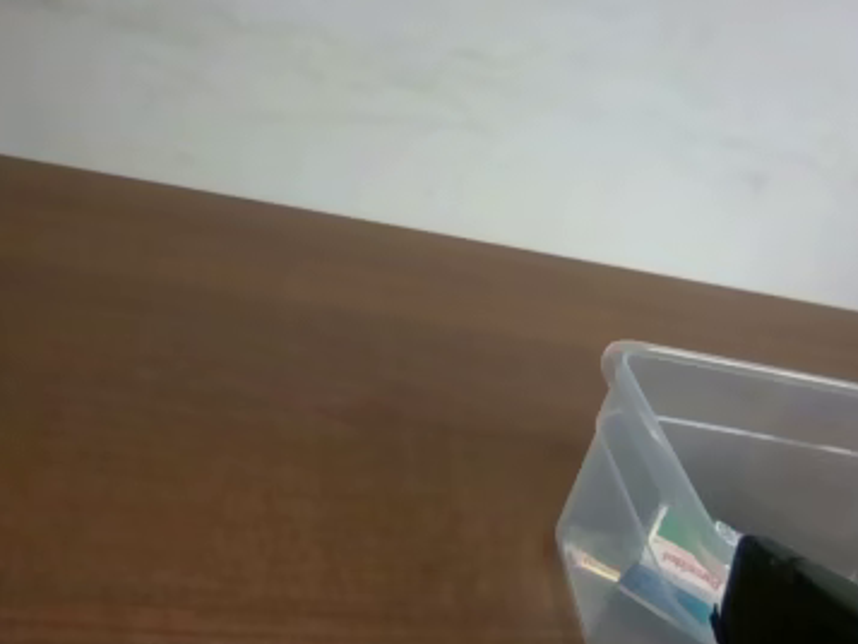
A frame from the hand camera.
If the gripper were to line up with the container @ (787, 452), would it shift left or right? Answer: right
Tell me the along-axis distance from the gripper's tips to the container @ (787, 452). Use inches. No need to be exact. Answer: around 9 in
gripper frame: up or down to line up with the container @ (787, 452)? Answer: down
